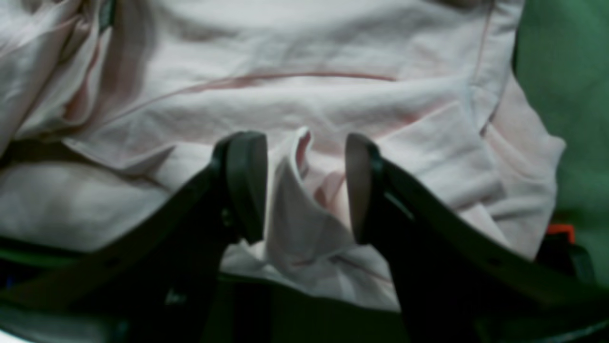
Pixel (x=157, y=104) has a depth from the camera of 150 millimetres.
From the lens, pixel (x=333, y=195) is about 143 millimetres away.
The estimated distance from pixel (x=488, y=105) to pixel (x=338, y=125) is 86 millimetres.
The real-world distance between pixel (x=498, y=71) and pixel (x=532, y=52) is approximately 33 millimetres.
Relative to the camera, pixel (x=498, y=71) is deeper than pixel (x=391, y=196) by 71 millimetres.
